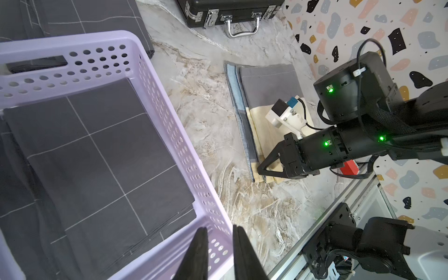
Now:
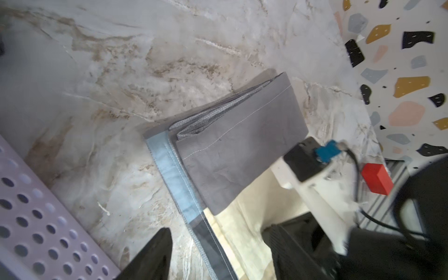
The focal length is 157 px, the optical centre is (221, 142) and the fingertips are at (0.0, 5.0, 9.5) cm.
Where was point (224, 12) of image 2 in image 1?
[245, 54]
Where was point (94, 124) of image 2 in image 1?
[181, 95]
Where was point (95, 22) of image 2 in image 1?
[186, 51]
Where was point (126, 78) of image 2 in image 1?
[197, 77]
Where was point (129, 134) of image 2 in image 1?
[196, 103]
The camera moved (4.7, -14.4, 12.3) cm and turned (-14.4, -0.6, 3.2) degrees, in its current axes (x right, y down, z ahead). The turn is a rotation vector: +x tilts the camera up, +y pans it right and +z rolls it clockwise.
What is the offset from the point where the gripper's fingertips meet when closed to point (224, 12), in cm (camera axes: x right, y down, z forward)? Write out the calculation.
In image 1: (245, 54)
Lens distortion: small, but non-square pixels can throw off triangulation
Depth by eye ≈ 22.1 cm
Right of the camera ≈ 0.4 cm
Down from the camera ≈ -17.1 cm
Offset = (right, down, depth) - fingertips = (0.4, -17.1, 22.1) - (0.0, 5.0, 9.5) = (0.4, -22.1, 12.6) cm
Between the fingers? no
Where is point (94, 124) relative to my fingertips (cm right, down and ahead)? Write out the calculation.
In image 1: (181, 95)
Lens distortion: small
With the camera's turn undone = (181, 95) rotated by (14.4, 0.6, -3.2) degrees = (174, 50)
Shift in x = 174 - 94 = 80 px
Pixels from centre = 174 - 221 = -47 px
Depth = (focal length * move right - pixels from centre * move ahead) / shift = (157 * 4.7 - (-47) * 12.3) / 80 = (737.9 - (-578.1)) / 80 = 1316 / 80 = 16.4 cm
Right of the camera ≈ -13.4 cm
Down from the camera ≈ -1.8 cm
Offset = (right, down, depth) - fingertips = (-13.4, -1.8, 16.4) - (0.0, 5.0, 9.5) = (-13.4, -6.8, 6.9) cm
Between the fingers? no
